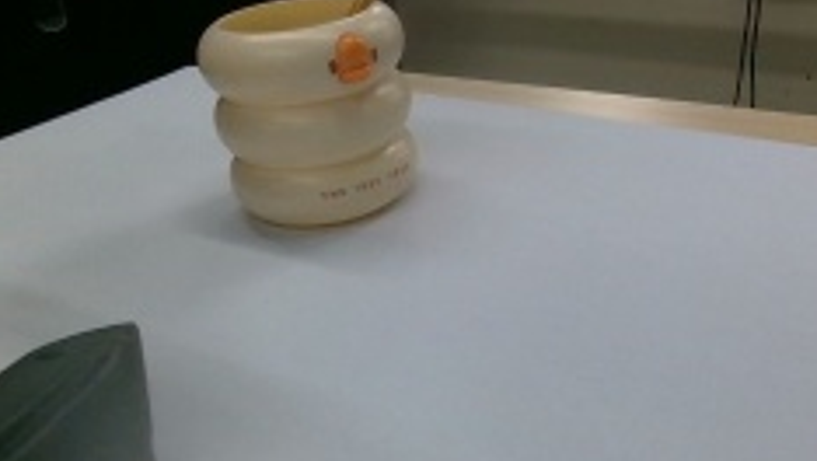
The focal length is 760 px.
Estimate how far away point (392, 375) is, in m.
0.282
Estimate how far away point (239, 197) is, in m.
0.403
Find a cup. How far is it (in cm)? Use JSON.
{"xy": [298, 57], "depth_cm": 34.0}
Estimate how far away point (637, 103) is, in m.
0.559
